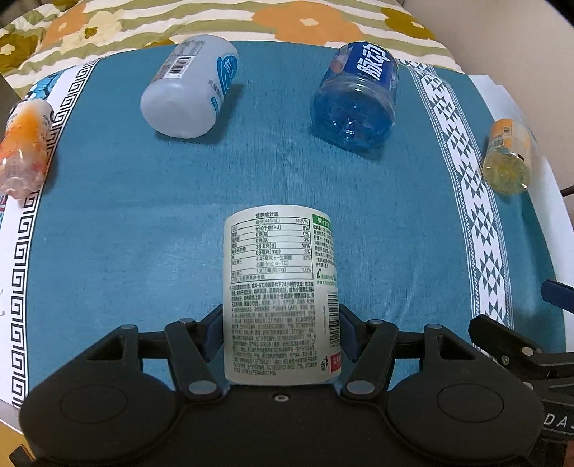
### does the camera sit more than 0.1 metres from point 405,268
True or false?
true

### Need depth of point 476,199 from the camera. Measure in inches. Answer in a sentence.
Point 476,199 is at a depth of 8.5 inches.

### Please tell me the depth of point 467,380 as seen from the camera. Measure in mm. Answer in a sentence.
Looking through the camera, point 467,380 is about 53 millimetres away.

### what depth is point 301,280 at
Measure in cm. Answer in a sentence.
Point 301,280 sits 11.3 centimetres from the camera.

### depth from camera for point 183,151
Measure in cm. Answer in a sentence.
Point 183,151 has a depth from the camera of 19.0 centimetres.

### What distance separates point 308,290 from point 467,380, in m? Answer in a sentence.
Taking depth into account, point 308,290 and point 467,380 are 0.074 metres apart.

